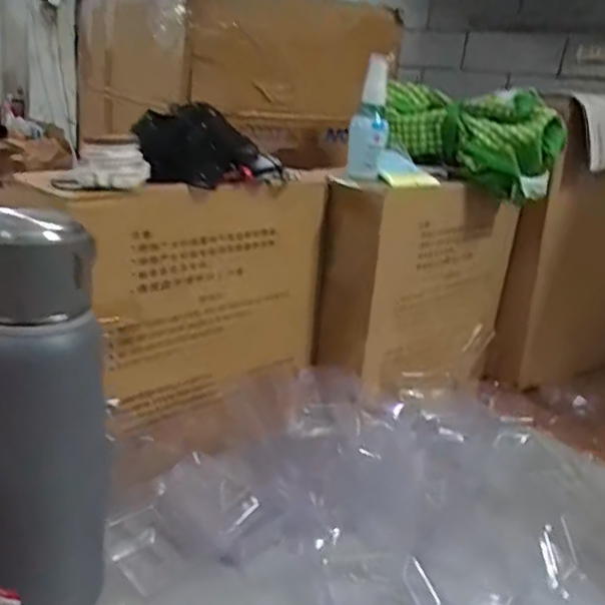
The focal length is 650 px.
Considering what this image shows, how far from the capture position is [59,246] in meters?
0.373

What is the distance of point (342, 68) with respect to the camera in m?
1.003

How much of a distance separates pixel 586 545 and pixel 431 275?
0.311m

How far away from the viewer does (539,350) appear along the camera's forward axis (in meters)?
0.887

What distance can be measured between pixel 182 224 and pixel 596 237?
60.8 cm

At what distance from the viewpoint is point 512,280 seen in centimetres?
84.3

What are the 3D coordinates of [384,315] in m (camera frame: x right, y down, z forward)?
(0.086, 0.013, 0.684)

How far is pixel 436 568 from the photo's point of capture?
0.515 m

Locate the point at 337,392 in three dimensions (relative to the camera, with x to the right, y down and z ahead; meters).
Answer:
(0.034, 0.088, 0.637)

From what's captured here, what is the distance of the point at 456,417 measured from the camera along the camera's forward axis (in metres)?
0.709

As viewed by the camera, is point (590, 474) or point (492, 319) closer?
point (590, 474)

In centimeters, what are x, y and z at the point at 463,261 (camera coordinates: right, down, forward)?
(19.1, -4.8, 77.0)

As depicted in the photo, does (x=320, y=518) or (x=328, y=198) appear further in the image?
(x=328, y=198)

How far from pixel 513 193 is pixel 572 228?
0.648ft

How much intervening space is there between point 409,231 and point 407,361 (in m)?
0.163

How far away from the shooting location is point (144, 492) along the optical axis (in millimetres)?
551

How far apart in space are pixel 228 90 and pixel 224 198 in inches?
14.40

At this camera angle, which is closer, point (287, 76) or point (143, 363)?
point (143, 363)

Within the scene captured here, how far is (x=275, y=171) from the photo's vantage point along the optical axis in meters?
0.597

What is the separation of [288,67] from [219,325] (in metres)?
0.478

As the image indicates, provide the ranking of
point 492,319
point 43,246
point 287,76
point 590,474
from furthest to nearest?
point 287,76 > point 492,319 > point 590,474 > point 43,246

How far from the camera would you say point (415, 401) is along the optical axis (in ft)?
2.239

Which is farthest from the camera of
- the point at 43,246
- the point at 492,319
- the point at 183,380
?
the point at 492,319
